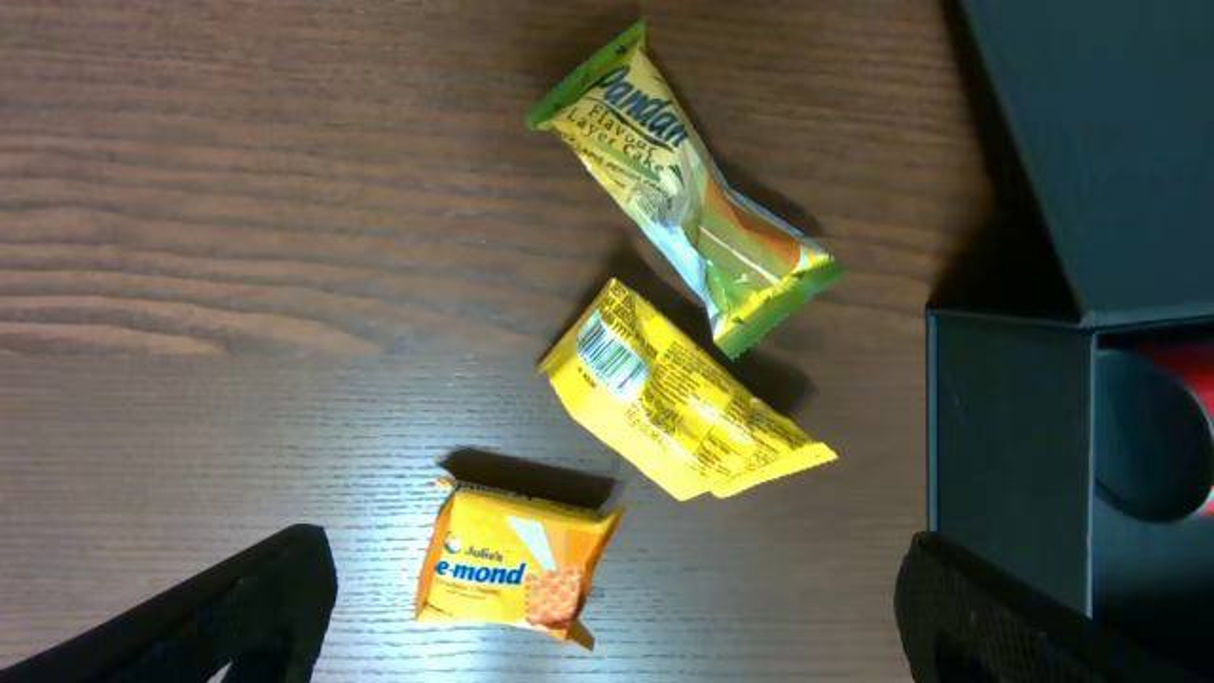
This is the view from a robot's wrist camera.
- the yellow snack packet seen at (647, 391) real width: 4.9 centimetres
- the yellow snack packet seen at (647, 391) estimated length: 9.4 centimetres
